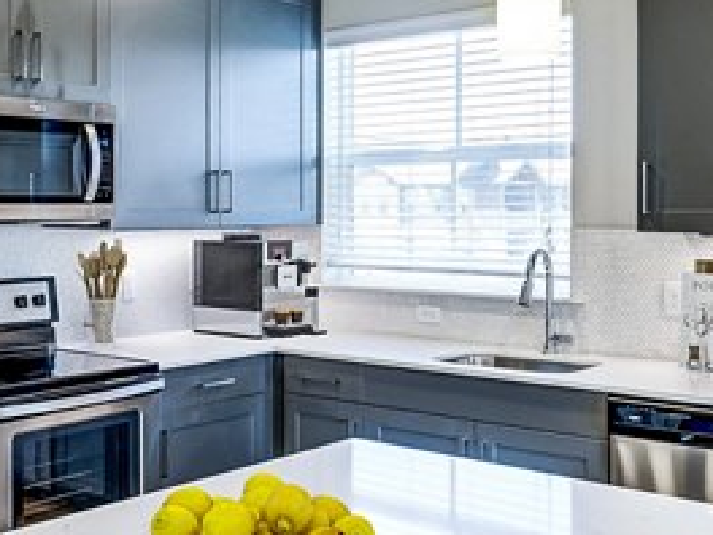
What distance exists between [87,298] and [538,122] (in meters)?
1.87

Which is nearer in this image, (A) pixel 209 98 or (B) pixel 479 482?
(B) pixel 479 482

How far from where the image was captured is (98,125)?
141 inches

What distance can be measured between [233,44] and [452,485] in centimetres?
256

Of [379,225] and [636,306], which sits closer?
[636,306]

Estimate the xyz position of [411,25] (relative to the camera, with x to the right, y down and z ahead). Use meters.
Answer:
(0.23, -1.01, 4.46)

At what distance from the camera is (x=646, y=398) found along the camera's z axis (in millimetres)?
3362

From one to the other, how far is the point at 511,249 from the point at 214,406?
1.33 metres

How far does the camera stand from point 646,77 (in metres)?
3.63

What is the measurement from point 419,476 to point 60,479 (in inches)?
57.6

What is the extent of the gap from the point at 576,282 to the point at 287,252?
118 centimetres

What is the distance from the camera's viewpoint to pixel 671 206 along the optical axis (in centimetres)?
361

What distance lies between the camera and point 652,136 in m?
3.64

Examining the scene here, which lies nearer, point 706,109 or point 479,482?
point 479,482

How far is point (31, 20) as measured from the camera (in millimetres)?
3391

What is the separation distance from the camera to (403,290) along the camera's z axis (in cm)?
454

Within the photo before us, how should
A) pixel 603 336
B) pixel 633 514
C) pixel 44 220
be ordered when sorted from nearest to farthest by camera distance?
pixel 633 514 → pixel 44 220 → pixel 603 336

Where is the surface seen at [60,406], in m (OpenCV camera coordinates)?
(-0.89, 0.42, 3.11)

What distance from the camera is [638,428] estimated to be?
338 cm

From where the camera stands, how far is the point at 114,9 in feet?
12.2

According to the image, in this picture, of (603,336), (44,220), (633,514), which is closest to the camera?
(633,514)

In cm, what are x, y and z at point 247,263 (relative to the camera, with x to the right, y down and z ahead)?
(-45, -2, 436)

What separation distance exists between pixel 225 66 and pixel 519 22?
7.97ft
